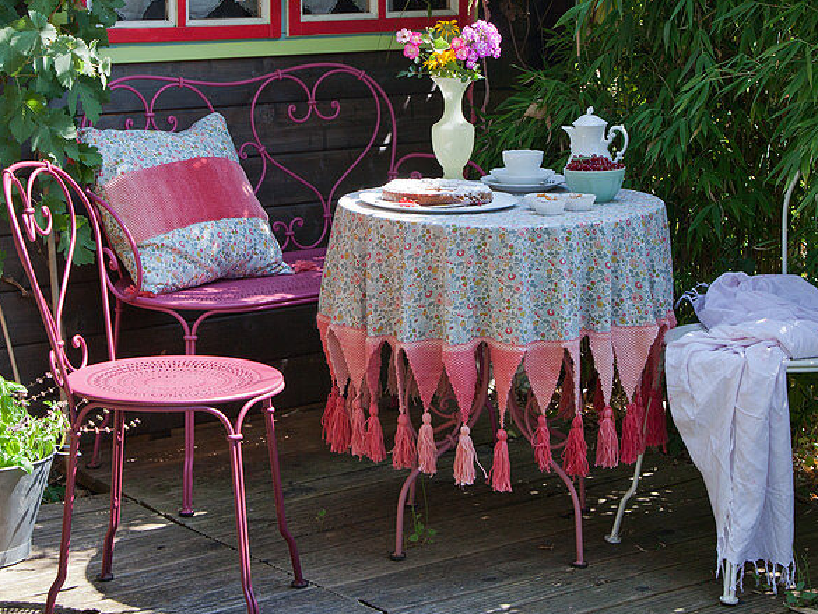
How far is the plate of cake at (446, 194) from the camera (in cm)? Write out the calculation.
Edges: (357, 198), (516, 198)
Actual size ~ 39.4 cm
Apparent size = 516 - 357 = 159 px
Focal length ~ 1490 px
Distance from the camera = focal length * actual size / apparent size = 1490 * 39.4 / 159 = 369.2 cm
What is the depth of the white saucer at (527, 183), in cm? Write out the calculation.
Edges: (480, 180), (564, 181)
Actual size ~ 22.3 cm
Apparent size = sqrt((564 - 480)**2 + (181 - 180)**2) = 84 px
Distance from the camera = focal length * actual size / apparent size = 1490 * 22.3 / 84 = 395.6 cm
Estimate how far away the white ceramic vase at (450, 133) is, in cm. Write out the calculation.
Edges: (453, 78), (453, 179)
Actual size ~ 27.3 cm
Apparent size = 179 - 78 = 101 px
Distance from the camera = focal length * actual size / apparent size = 1490 * 27.3 / 101 = 402.7 cm
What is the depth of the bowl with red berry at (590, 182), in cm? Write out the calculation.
Edges: (563, 172), (624, 172)
Actual size ~ 15.6 cm
Apparent size = 624 - 563 = 61 px
Distance from the camera = focal length * actual size / apparent size = 1490 * 15.6 / 61 = 381.0 cm
